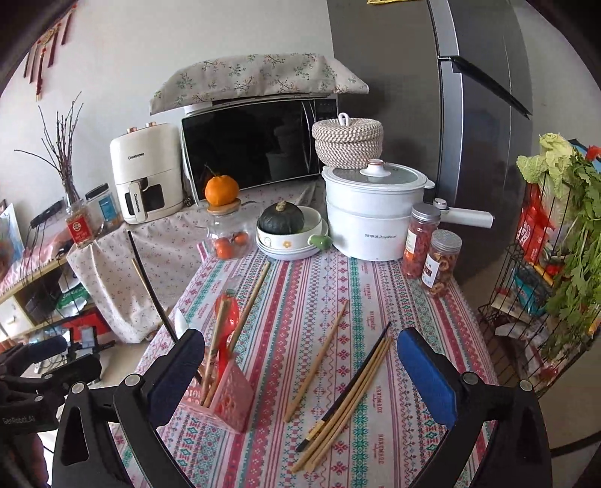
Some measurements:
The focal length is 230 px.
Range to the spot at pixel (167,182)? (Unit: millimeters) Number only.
567

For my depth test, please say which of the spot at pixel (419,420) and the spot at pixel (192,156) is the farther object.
spot at pixel (192,156)

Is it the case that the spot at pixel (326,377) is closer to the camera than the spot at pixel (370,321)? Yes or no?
yes

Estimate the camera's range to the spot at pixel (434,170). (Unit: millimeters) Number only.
538

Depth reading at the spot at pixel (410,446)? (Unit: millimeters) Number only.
189

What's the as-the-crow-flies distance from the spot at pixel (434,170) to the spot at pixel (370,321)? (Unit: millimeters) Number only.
474

